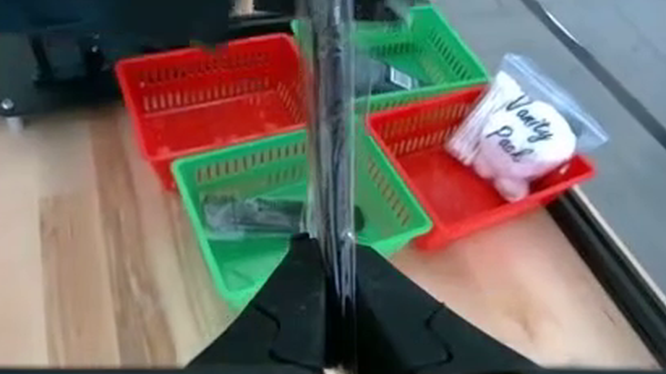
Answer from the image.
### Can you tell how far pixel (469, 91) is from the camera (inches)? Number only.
17.9

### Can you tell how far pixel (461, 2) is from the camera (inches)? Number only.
90.9

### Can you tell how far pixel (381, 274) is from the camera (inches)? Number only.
3.5

